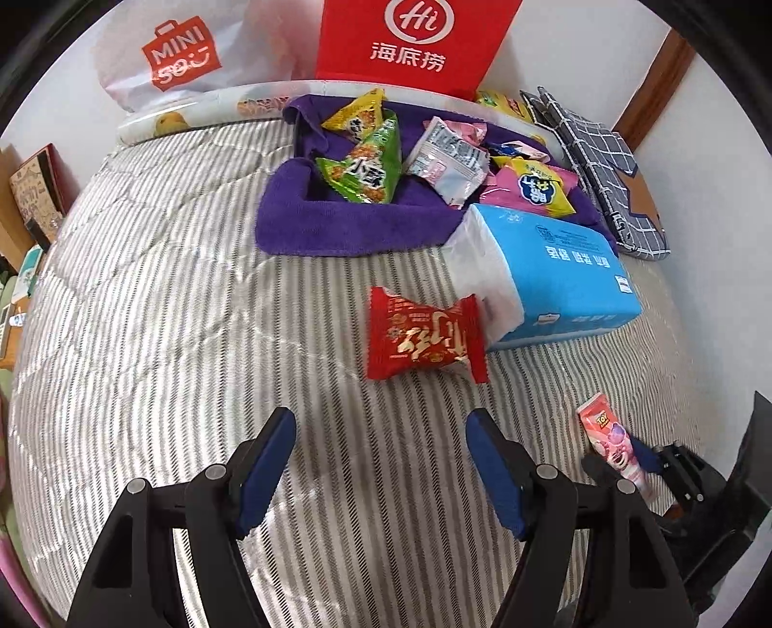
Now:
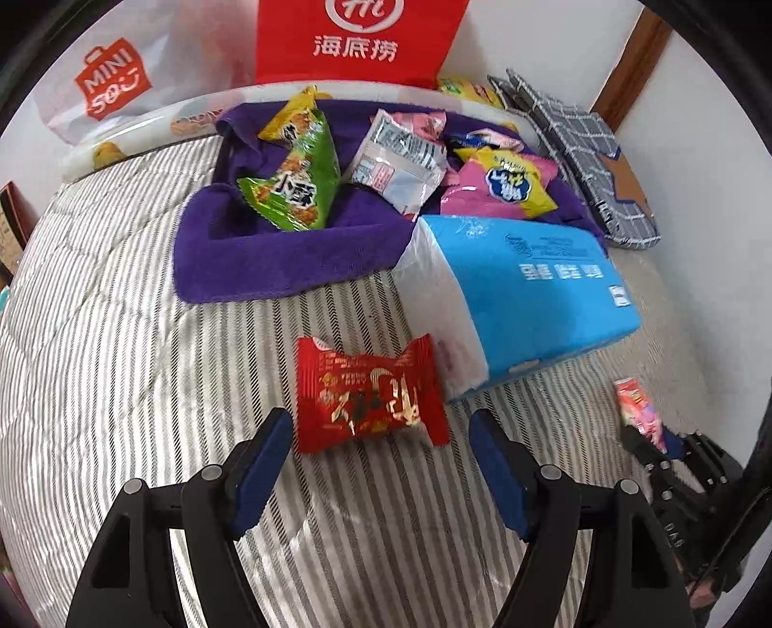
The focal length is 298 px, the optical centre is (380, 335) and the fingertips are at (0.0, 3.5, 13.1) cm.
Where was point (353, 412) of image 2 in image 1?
[417, 344]
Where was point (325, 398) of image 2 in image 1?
[394, 333]
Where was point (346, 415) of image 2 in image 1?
[411, 346]
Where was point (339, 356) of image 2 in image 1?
[406, 301]
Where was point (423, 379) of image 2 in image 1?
[469, 327]
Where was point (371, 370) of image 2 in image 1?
[433, 312]
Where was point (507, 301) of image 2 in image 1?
[537, 270]
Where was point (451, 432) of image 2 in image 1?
[488, 374]
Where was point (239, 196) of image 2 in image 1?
[317, 172]
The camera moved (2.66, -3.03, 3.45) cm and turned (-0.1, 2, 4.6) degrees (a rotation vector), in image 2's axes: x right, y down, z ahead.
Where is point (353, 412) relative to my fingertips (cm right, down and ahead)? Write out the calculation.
Same point in image 1: (417, 344)
Lens distortion: small
Corrected for the turn = (417, 344) rotated by (0.1, -2, -4.6) degrees = (407, 341)
Shift in y = 341 - 412 = -71 px
Pixels from centre = 341 - 335 = 6 px
Depth = (focal length × move down - pixels from centre × move ahead) / shift = (298 × (-3.03) - 6 × 3.45) / (-71) = (-902.94 - 20.7) / (-71) = -923.64 / (-71) = 13.0 cm
Right of the camera = (x - centre x) × depth / focal length = (353 - 380) × 13.0 / 298 = -1.2 cm
Down from the camera = (y - centre y) × depth / focal length = (412 - 335) × 13.0 / 298 = 3.4 cm
From the fingertips = (right, down, depth) - fingertips = (-1.2, 3.4, 13.0) - (0.0, 3.5, 13.1) = (-1.2, -0.1, -0.1) cm
Between the fingers? yes
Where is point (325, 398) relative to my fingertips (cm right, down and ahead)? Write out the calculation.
Same point in image 1: (394, 333)
Lens distortion: small
Corrected for the turn = (394, 333) rotated by (0.1, -2, -4.6) degrees = (383, 332)
Shift in y = 332 - 398 = -66 px
Pixels from centre = 332 - 335 = -3 px
Depth = (focal length × move down - pixels from centre × move ahead) / shift = (298 × (-3.03) - (-3) × 3.45) / (-66) = (-902.94 - (-10.35)) / (-66) = -892.59 / (-66) = 13.5 cm
Right of the camera = (x - centre x) × depth / focal length = (325 - 380) × 13.5 / 298 = -2.5 cm
Down from the camera = (y - centre y) × depth / focal length = (398 - 335) × 13.5 / 298 = 2.9 cm
From the fingertips = (right, down, depth) - fingertips = (-2.5, 2.9, 13.5) - (0.0, 3.5, 13.1) = (-2.5, -0.6, 0.4) cm
Between the fingers? maybe
